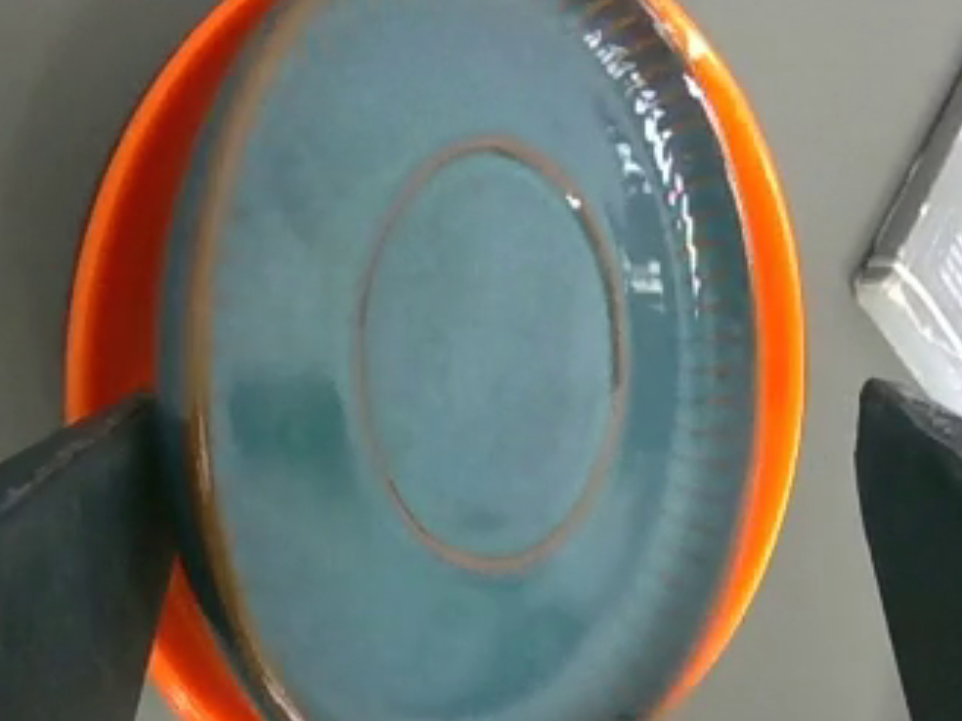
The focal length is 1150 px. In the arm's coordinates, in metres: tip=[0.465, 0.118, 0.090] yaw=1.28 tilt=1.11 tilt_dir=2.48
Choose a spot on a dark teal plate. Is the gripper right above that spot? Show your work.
Dark teal plate: pixel (459, 329)
Going straight down, the gripper lands at: (375, 410)
Error right in the picture ≈ 0.018 m
Error up in the picture ≈ 0.014 m
Picture right, in the arm's axes = (cos(yaw), sin(yaw)) = (cos(1.28), sin(1.28)) = (0.287, 0.958)
Picture up, in the arm's axes = (-sin(yaw), cos(yaw)) = (-0.958, 0.287)
Move = error right × picture right + error up × picture up = 0.018 × (0.287, 0.958) + 0.014 × (-0.958, 0.287) = (-0.008, 0.021) m
Goal = tip + move = (0.465, 0.118) + (-0.008, 0.021) = (0.457, 0.139) m
Length of the move = √((-0.008)² + 0.021²) = 0.022 m
Lined up (within 0.02 m)? 0.022 ≥ 0.02, so no
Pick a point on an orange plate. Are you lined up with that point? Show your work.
Orange plate: pixel (127, 235)
Going straight down, the gripper lands at: (375, 410)
Error right in the picture ≈ -0.041 m
Error up in the picture ≈ 0.023 m
Picture right, in the arm's axes = (cos(yaw), sin(yaw)) = (cos(1.28), sin(1.28)) = (0.287, 0.958)
Picture up, in the arm's axes = (-sin(yaw), cos(yaw)) = (-0.958, 0.287)
Move = error right × picture right + error up × picture up = -0.041 × (0.287, 0.958) + 0.023 × (-0.958, 0.287) = (-0.034, -0.033) m
Goal = tip + move = (0.465, 0.118) + (-0.034, -0.033) = (0.431, 0.085) m
Length of the move = √((-0.034)² + (-0.033)²) = 0.047 m
Lined up (within 0.02 m)? 0.047 ≥ 0.02, so no
